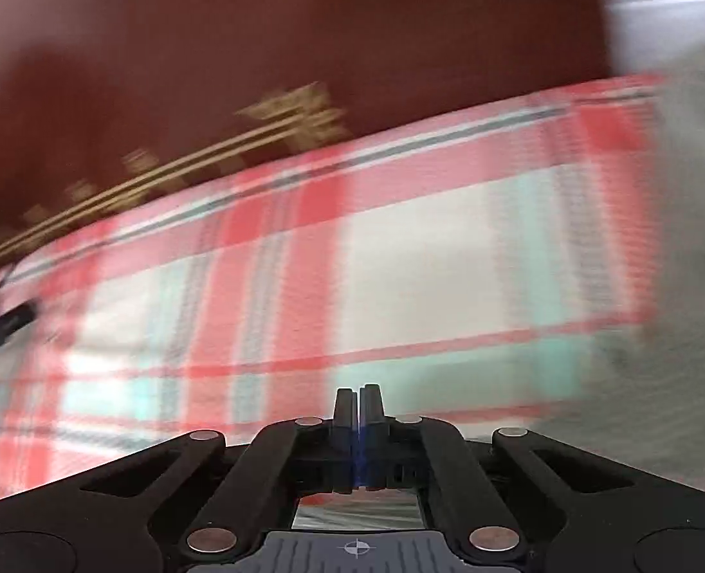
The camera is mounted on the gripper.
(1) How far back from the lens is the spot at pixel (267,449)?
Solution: Roughly 8.9 centimeters.
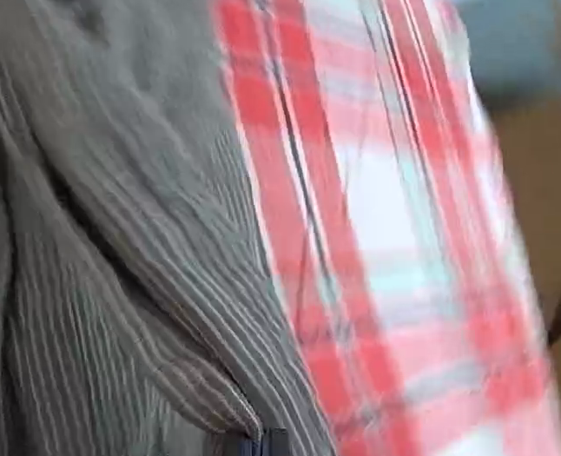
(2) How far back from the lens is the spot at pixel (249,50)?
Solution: Roughly 37.2 centimeters.
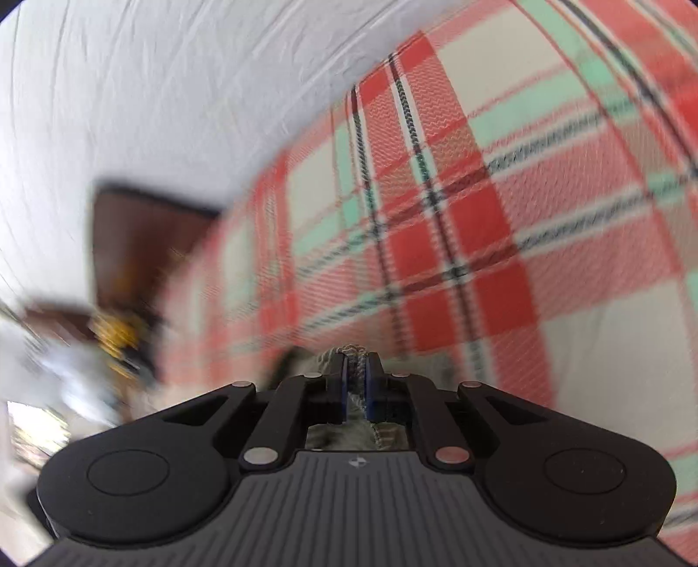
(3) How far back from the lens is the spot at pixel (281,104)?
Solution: Roughly 33.5 centimeters.
